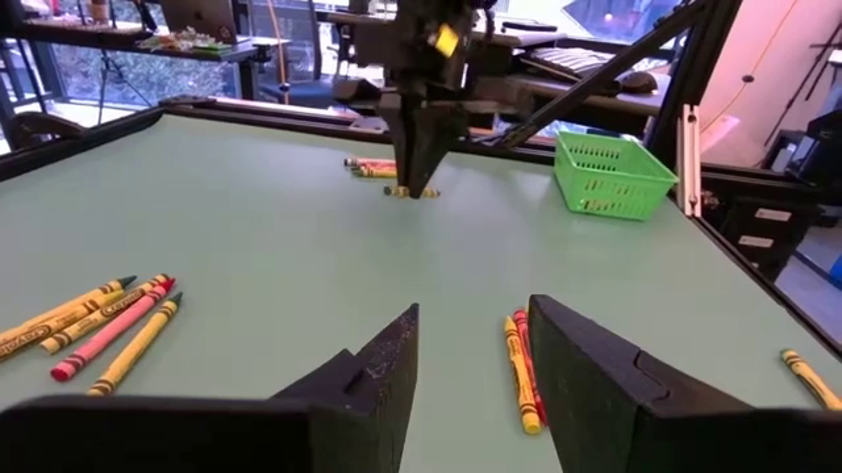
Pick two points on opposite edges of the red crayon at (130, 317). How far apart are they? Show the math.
Actual span: about 8.8 cm
Endpoints: (55, 378), (174, 282)
Apparent span = sqrt((174 - 55)^2 + (378 - 282)^2) = 153 px
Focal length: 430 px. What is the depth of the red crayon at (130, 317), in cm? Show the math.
Distance from the camera = focal length * actual span / apparent span = 430 * 8.8 / 153 = 24.7 cm
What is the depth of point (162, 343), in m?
0.254
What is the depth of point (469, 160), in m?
0.592
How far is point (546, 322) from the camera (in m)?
0.088
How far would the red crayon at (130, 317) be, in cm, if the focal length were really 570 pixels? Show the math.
Distance from the camera = focal length * actual span / apparent span = 570 * 8.8 / 153 = 32.8 cm
